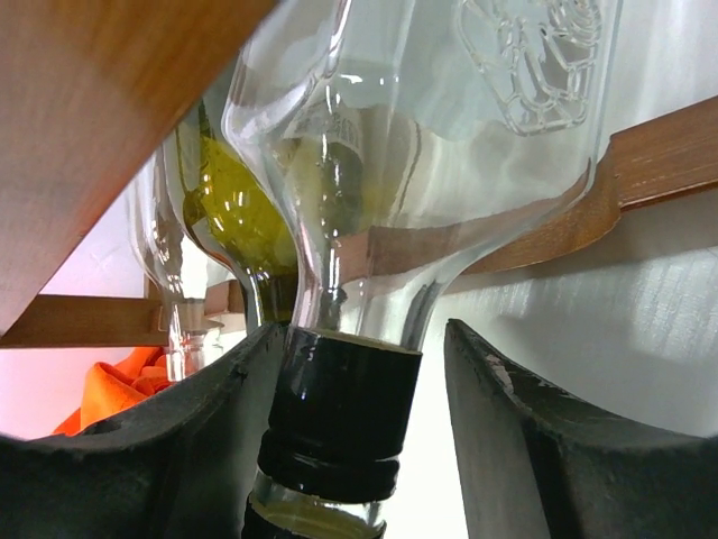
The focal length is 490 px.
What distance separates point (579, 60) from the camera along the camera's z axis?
108 millimetres

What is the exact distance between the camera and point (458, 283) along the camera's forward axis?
0.165 meters

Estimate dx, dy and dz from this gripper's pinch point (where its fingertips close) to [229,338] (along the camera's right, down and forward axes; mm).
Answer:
(-71, 18, 112)

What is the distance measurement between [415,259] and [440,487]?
0.307 feet

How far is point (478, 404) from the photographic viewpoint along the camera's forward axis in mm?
102

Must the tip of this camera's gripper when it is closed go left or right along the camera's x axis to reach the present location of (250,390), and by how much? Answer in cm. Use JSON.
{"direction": "left", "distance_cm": 2.4}

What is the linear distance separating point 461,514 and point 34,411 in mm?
420

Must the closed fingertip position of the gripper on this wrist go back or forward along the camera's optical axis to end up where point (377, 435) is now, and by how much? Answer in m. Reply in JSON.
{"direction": "back", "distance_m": 0.038}

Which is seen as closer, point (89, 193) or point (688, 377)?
point (89, 193)

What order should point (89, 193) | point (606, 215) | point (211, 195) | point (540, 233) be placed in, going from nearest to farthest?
point (89, 193) < point (606, 215) < point (540, 233) < point (211, 195)

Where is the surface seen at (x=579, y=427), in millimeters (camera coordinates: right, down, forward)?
(32, 23, 70)

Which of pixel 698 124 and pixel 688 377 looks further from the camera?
pixel 688 377

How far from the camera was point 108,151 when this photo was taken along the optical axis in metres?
0.046

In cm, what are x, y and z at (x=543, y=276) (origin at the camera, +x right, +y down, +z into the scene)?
(5.4, 0.2, 14.1)

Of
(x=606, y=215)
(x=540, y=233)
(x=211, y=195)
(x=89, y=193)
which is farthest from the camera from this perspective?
(x=211, y=195)

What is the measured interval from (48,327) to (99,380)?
4.9 centimetres

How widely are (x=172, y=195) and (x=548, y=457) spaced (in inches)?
6.50

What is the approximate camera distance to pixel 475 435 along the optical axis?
0.104m

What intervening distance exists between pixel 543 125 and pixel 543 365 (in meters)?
0.069

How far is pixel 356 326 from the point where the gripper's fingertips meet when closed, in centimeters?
3.3

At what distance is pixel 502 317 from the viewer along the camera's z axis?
0.495 feet

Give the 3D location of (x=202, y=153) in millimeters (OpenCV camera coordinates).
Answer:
(-56, -42, 175)

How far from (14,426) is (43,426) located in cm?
2.2

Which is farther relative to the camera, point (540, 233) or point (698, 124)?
point (540, 233)

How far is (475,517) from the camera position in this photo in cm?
10.6

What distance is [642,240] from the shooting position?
10.2 cm

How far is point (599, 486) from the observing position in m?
0.050
